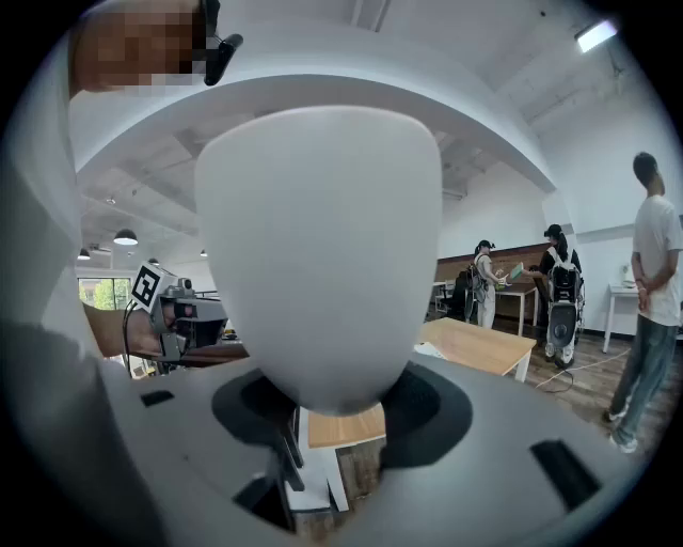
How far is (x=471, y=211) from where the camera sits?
2934 mm

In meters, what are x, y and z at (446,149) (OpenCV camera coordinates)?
(1.871, -2.163, 2.136)

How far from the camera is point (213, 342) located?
236 millimetres

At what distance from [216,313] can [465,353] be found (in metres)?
1.04

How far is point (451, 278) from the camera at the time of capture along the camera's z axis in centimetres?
373.5

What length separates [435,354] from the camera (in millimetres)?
665

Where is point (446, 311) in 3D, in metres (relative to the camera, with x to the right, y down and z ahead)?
(2.658, 1.016, 3.565)

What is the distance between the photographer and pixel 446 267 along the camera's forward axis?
3.89m

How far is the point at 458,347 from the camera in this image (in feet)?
2.47

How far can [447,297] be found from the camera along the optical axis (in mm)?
3498

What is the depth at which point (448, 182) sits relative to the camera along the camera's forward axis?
10.065ft

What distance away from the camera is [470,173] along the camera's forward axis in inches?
102.15

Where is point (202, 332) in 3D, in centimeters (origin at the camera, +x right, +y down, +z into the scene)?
(-24.8, 11.1, 22.5)
